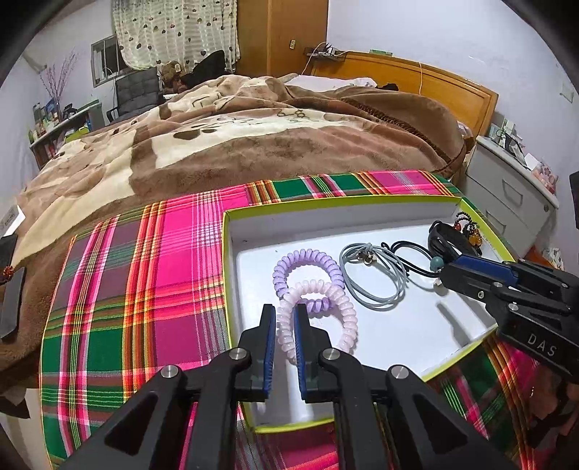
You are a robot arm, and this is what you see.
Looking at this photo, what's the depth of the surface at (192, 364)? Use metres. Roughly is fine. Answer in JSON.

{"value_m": 0.12}

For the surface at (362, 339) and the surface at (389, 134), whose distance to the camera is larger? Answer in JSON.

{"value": "surface at (389, 134)"}

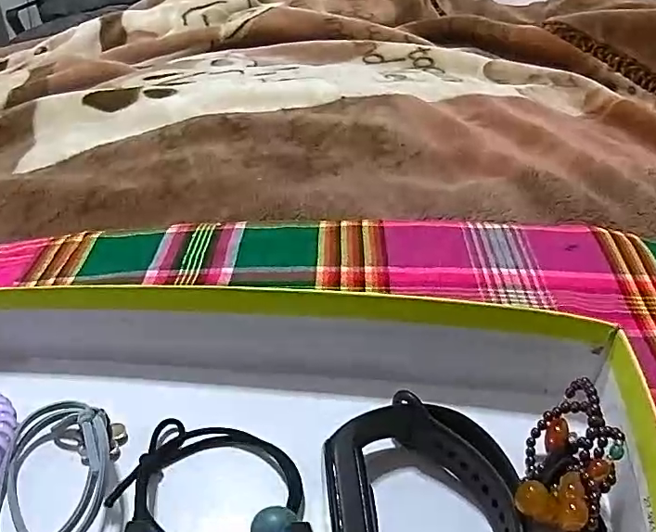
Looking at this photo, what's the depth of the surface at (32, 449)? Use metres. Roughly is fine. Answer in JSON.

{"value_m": 0.16}

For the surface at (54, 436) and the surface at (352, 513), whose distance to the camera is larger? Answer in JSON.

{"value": "surface at (54, 436)"}

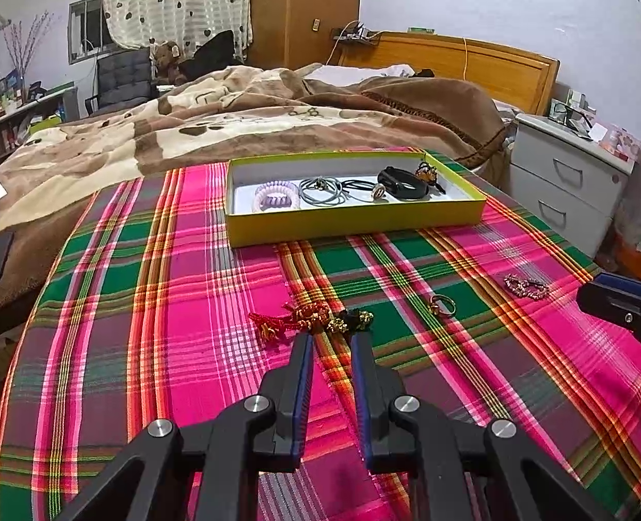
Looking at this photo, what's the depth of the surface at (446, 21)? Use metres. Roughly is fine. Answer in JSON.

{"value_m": 1.23}

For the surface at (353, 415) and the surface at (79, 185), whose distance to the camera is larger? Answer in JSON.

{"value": "surface at (79, 185)"}

